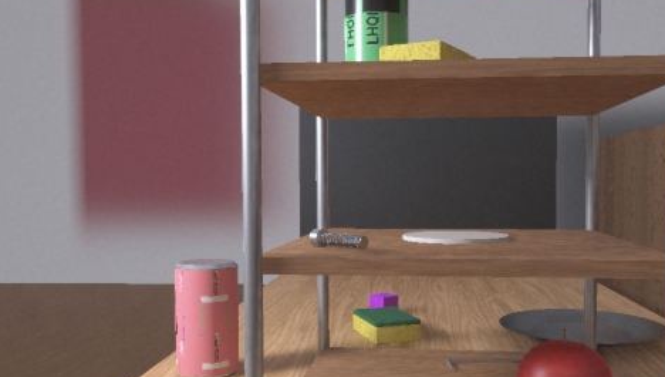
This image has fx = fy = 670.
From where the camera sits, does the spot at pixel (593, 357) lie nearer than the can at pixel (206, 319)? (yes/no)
yes
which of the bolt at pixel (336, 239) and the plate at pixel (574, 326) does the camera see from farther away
the plate
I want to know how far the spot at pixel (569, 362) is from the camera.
48.3 centimetres
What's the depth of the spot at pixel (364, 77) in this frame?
47.7 centimetres
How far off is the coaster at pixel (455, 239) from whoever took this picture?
57.9 centimetres
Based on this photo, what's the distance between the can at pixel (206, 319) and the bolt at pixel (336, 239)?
22.8 centimetres
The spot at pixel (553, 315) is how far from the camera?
95.8 centimetres
